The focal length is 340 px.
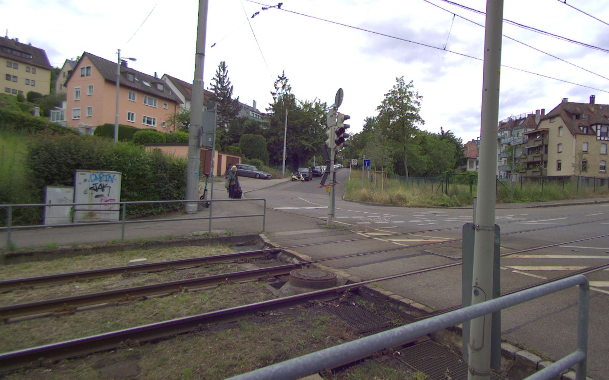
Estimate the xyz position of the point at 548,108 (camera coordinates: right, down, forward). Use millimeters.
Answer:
(47950, -15508, 65975)

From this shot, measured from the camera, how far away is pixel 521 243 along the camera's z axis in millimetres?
7617

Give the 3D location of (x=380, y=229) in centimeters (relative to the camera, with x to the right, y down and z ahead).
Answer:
(219, 109, 973)

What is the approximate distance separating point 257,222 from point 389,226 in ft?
13.1

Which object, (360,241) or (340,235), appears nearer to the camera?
(360,241)

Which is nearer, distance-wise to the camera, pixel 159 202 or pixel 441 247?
pixel 441 247

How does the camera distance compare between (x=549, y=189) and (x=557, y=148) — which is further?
(x=557, y=148)

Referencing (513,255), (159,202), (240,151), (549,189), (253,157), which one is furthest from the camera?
(240,151)

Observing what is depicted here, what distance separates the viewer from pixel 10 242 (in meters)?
6.90

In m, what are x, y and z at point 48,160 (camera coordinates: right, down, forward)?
(-7.06, -0.77, 9.45)

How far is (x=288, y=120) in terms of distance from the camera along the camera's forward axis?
1955 inches

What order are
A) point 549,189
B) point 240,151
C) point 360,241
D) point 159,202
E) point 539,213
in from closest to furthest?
point 360,241, point 159,202, point 539,213, point 549,189, point 240,151

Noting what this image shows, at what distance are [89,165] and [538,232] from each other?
12590mm

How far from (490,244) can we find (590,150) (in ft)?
232

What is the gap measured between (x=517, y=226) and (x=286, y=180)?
2646cm

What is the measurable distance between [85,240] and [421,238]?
773 cm

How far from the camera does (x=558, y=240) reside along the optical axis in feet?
26.2

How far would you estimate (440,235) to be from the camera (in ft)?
28.9

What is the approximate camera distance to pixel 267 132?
54044 millimetres

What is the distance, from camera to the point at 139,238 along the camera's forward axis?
7.89m

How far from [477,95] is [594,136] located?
77345 mm

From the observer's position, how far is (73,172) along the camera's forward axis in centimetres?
951

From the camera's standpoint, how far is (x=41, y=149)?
9.29m
